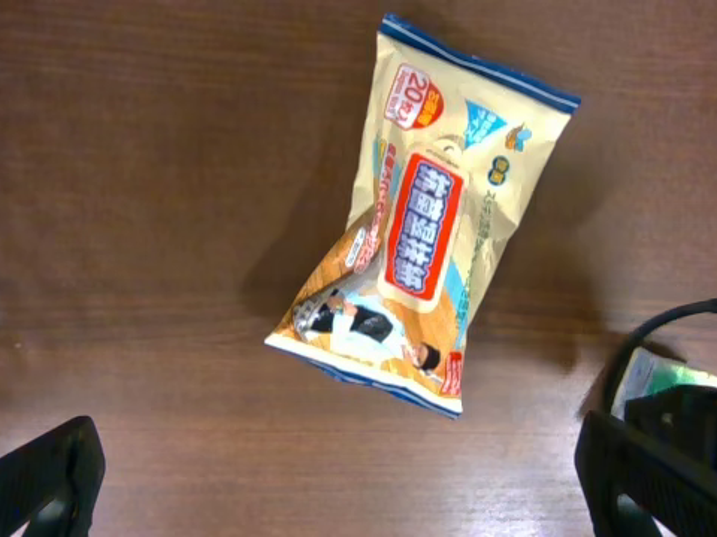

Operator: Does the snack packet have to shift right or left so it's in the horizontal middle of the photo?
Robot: Left
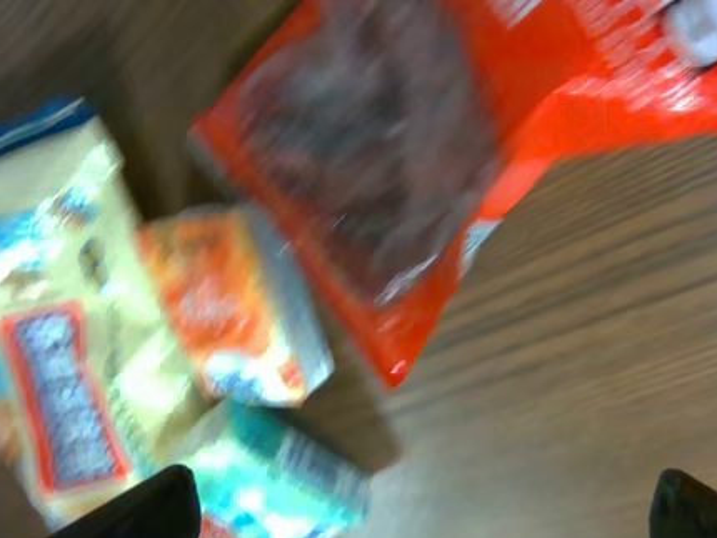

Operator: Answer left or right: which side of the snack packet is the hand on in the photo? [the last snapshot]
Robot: Right
